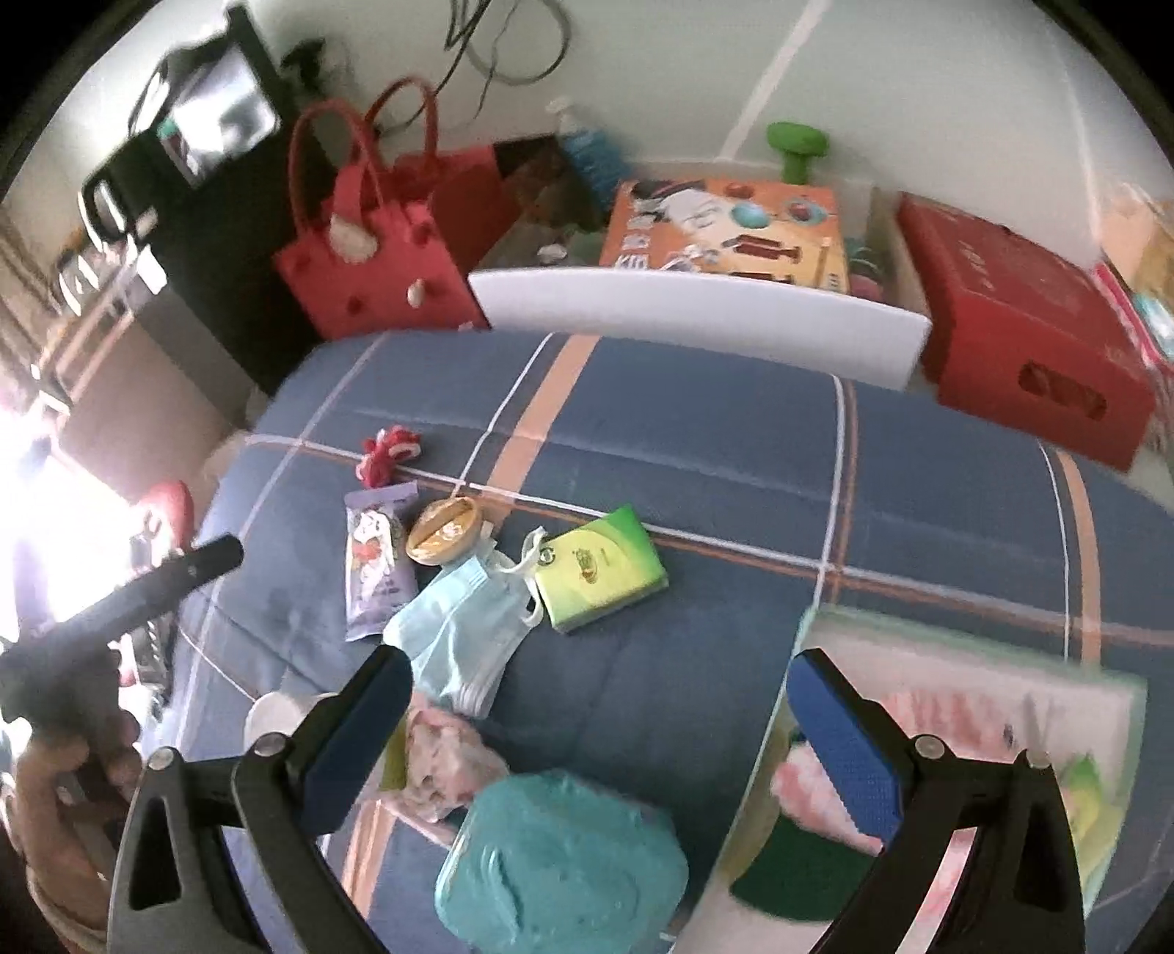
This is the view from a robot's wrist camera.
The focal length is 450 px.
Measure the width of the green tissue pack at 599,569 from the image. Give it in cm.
6

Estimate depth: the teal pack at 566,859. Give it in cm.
12

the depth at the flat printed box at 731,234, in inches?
14

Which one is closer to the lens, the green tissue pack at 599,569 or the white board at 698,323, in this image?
green tissue pack

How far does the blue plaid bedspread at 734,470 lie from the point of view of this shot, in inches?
11

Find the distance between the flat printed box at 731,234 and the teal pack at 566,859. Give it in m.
0.47

